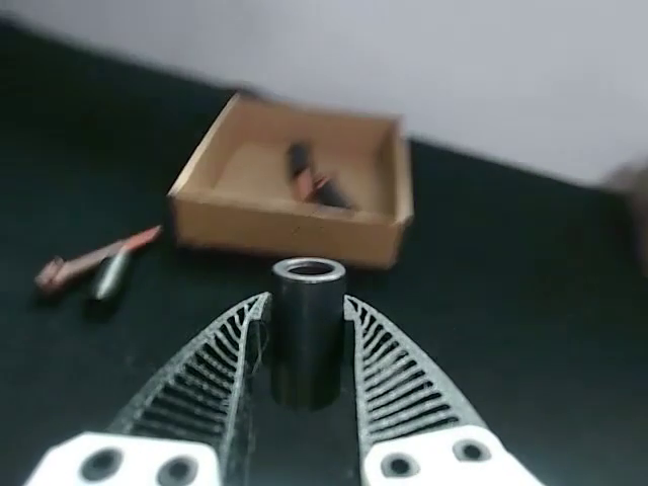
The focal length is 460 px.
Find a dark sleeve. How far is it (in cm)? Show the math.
Position in the image: (306, 334)
Edge pixels: (271, 331), (343, 335)
Size in pixels = √((343 - 271)² + (335 - 331)²) = 72 px
True size ≈ 2.0 cm
Distance = focal length · true size / size in pixels = 460 · 2.0 / 72 = 12.8 cm
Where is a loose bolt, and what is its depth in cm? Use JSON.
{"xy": [110, 275], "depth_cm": 26.5}
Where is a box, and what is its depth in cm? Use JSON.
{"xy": [294, 237], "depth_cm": 30.0}
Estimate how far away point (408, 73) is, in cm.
44.2
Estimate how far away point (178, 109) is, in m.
0.476
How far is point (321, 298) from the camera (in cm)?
11.9
